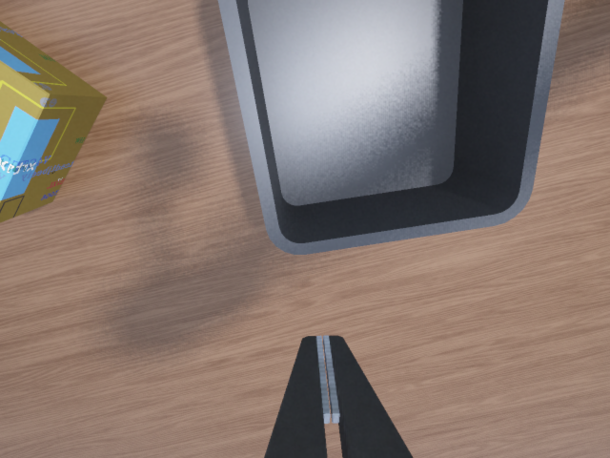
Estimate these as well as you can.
Need depth of the bin located at (x=390, y=114) from the camera.
about 22.0 cm
What's the camera's distance to the point at (x=125, y=33)?
about 19.5 cm
distance camera the point at (x=526, y=275)
about 28.8 cm
So how far away from us is the point at (x=312, y=260) in this picture?
about 26.8 cm
Report the depth value at the point at (x=294, y=106).
about 21.5 cm
